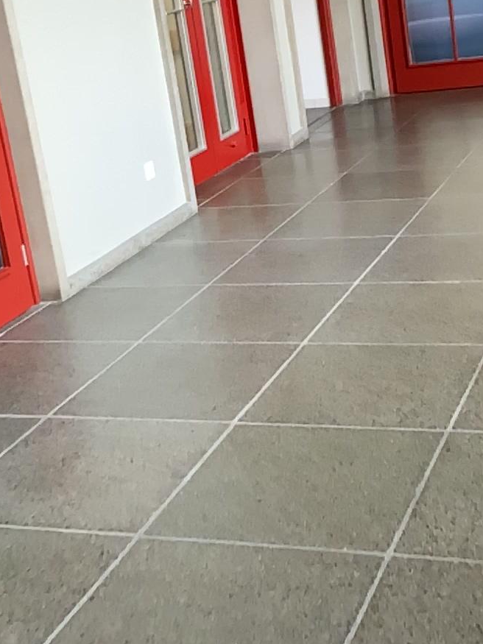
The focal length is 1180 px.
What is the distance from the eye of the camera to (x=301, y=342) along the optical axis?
4345 millimetres

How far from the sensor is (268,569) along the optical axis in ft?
9.59

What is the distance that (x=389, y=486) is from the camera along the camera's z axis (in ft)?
10.6

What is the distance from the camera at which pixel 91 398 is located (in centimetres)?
413

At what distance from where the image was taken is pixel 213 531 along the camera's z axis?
3.14 metres

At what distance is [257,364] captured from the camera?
13.8 feet
